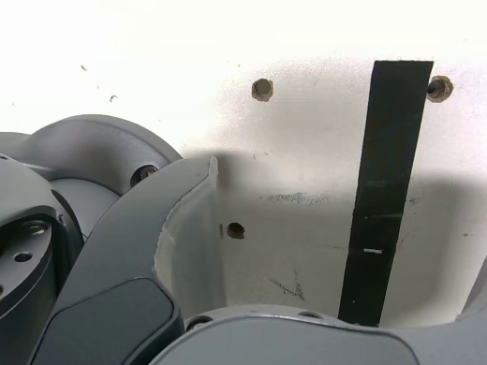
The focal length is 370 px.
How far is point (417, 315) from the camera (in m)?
0.17
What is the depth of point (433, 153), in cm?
14.2
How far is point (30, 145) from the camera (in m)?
0.16
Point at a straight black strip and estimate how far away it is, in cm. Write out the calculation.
Location: (385, 196)
Edge pixels: (358, 185), (406, 195)
Span in the image = √((406 − 358)² + (195 − 185)²) = 49 px
True span ≈ 2.0 cm
Distance = focal length × true span ÷ span in the image = 370 × 2.0 ÷ 49 = 15.1 cm
